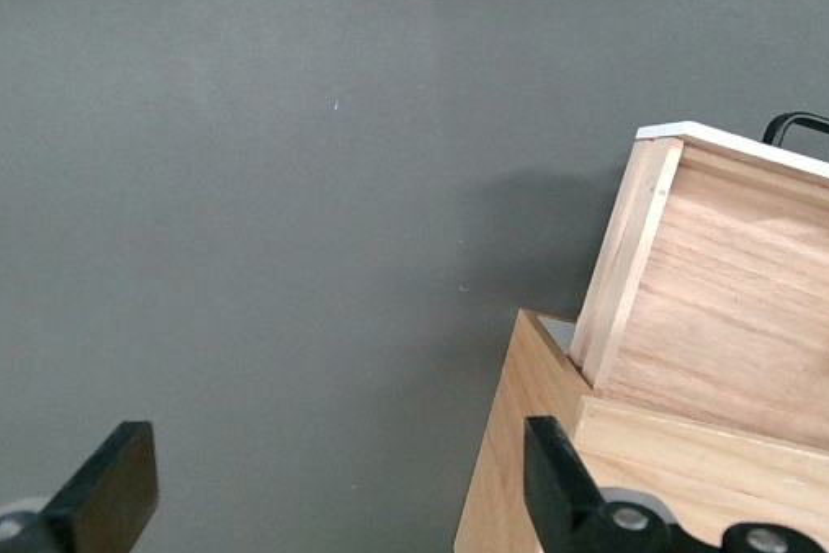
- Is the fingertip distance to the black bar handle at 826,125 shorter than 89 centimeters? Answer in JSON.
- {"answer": true}
